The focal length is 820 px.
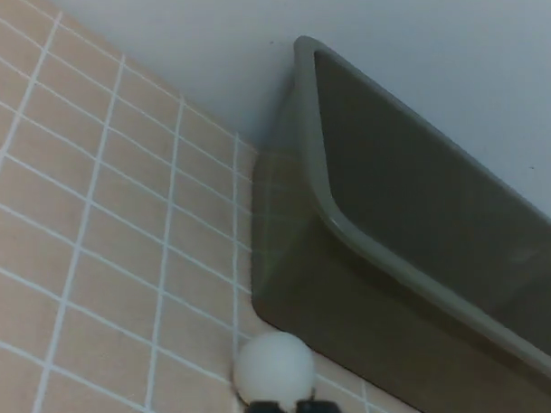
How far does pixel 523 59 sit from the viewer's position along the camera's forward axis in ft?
1.92

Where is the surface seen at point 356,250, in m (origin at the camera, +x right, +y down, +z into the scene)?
(0.038, 0.021, 0.382)

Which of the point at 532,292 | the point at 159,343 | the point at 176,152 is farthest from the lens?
the point at 532,292

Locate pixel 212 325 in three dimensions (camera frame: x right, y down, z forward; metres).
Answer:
(-0.032, 0.061, 0.415)

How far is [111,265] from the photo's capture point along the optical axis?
396mm

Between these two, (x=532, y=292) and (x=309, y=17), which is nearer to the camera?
(x=309, y=17)

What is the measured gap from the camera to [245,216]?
1.703ft

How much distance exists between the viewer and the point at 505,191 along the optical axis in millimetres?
623

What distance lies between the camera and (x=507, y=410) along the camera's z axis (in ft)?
1.57

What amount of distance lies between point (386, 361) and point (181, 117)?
21.7cm

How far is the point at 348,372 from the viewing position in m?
0.47

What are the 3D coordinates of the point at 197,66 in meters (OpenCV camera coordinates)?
(-0.055, -0.099, 0.583)

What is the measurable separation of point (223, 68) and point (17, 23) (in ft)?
0.48

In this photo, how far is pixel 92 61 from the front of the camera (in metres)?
0.53

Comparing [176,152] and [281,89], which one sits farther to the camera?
[281,89]

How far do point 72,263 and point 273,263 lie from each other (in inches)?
4.36

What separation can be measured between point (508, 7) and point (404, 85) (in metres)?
0.09

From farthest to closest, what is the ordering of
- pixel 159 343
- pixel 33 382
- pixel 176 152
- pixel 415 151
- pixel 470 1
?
pixel 415 151, pixel 470 1, pixel 176 152, pixel 159 343, pixel 33 382

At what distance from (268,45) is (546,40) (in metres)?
0.19

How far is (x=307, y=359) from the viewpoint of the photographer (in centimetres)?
38.3

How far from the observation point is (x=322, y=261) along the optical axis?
0.41m

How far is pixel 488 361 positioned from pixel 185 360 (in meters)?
0.17

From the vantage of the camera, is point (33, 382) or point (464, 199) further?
point (464, 199)
